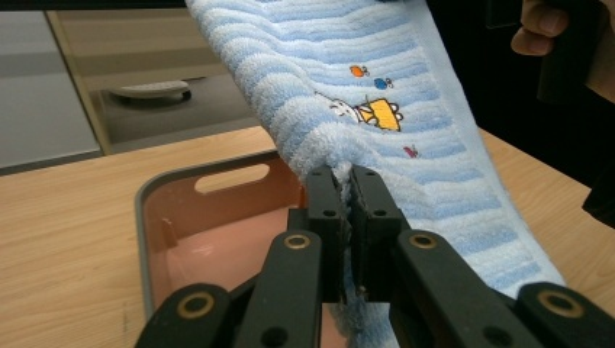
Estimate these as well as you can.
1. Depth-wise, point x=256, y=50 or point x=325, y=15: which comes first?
point x=256, y=50
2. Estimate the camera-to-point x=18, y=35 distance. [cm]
100.5 cm
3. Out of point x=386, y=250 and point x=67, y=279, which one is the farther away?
point x=67, y=279
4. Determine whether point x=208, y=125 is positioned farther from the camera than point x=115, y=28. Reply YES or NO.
YES
